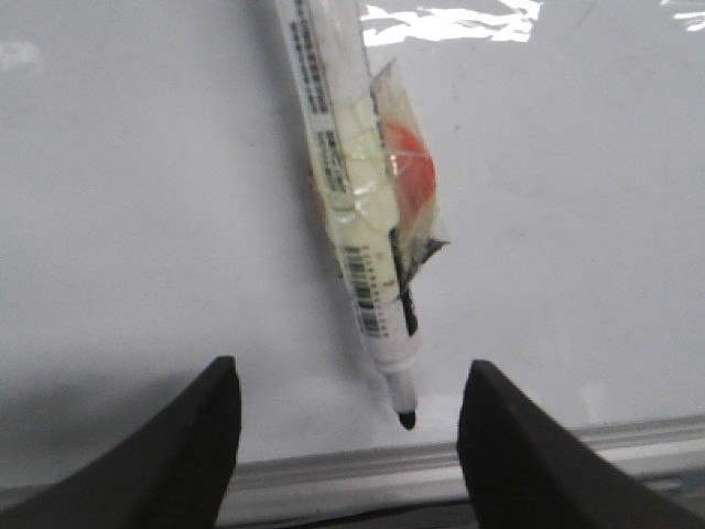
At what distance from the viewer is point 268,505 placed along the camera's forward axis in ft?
0.544

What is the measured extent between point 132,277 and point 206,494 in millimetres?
66

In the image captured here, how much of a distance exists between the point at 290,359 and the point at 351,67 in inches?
3.27

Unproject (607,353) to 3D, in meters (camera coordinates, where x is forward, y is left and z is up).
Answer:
(0.164, -0.076, -0.033)

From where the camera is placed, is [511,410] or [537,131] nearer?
[511,410]

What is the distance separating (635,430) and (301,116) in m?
0.144

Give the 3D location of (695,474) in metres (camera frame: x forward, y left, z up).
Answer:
(0.179, -0.112, -0.076)

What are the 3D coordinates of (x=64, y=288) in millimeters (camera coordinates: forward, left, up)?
(137, 72, -11)

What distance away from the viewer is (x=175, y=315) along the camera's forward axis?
0.470ft

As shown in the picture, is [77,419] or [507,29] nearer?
[507,29]

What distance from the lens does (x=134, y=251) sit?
13.6cm

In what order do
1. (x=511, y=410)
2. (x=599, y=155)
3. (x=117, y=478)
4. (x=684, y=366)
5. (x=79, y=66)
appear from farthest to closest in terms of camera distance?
(x=684, y=366)
(x=599, y=155)
(x=79, y=66)
(x=511, y=410)
(x=117, y=478)

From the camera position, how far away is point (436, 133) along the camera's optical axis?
13.4cm

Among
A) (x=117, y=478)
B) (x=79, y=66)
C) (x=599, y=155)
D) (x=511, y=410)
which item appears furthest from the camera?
(x=599, y=155)

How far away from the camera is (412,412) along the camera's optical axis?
14.2cm

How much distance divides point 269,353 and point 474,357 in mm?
59

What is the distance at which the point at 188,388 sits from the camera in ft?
0.312

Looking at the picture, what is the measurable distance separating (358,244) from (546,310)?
6.9 cm

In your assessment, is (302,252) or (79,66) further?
(302,252)

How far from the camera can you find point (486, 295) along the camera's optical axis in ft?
0.497

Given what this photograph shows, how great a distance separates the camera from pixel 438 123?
13.3cm

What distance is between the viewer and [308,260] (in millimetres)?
142

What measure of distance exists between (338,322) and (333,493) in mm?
58
